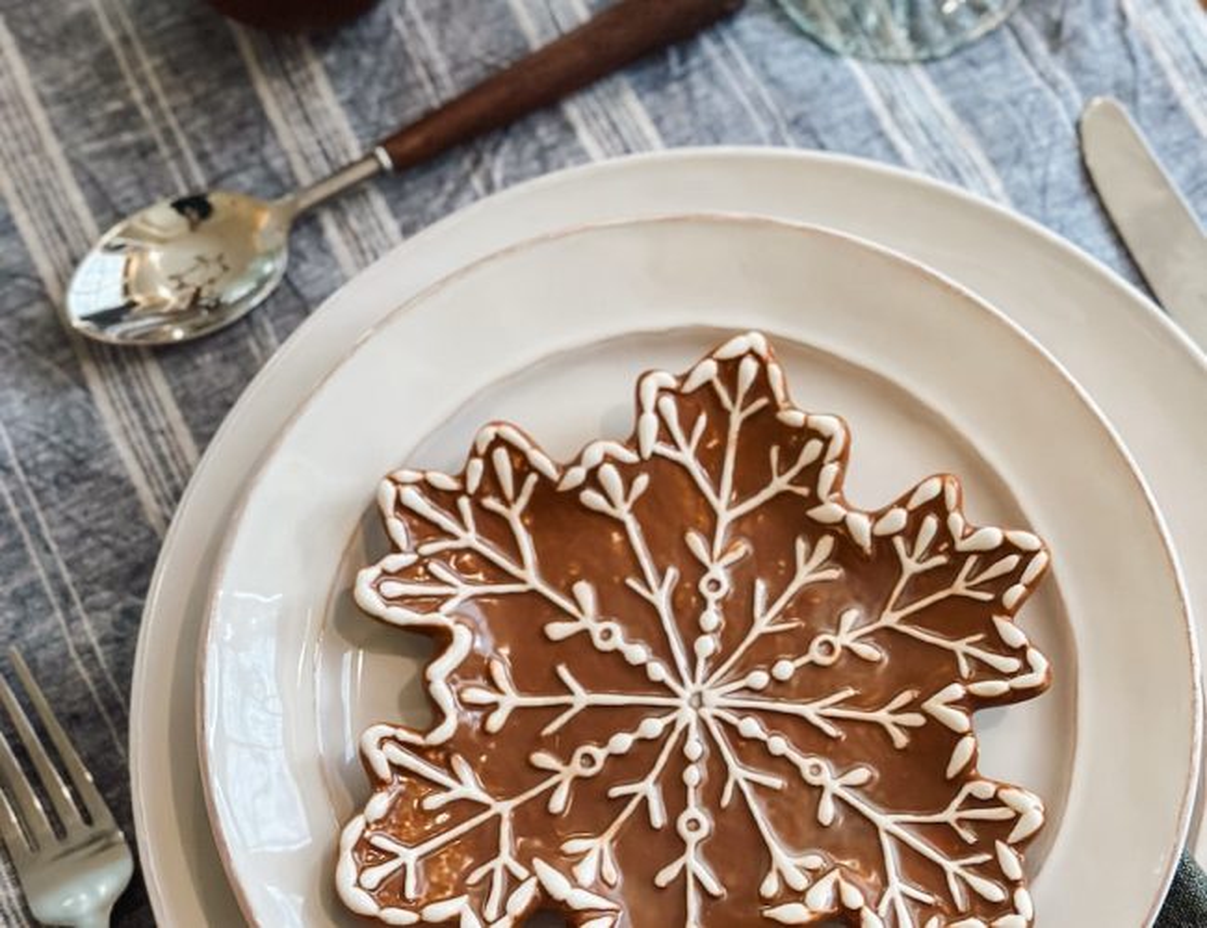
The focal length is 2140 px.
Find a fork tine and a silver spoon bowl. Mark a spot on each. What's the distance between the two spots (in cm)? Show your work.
Fork tine: at (62, 745), depth ~ 52.6 cm
Silver spoon bowl: at (192, 260), depth ~ 56.7 cm
Gap across the image ~ 12.5 cm
Depth gap = 56.7 - 52.6 = 4.1 cm
Distance = sqrt(gap across the image**2 + depth gap**2) = sqrt(12.5**2 + 4.1**2) = 13.2 cm
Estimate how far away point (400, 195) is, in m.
0.576
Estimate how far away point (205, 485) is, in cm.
52.7
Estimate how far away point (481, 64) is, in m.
0.589
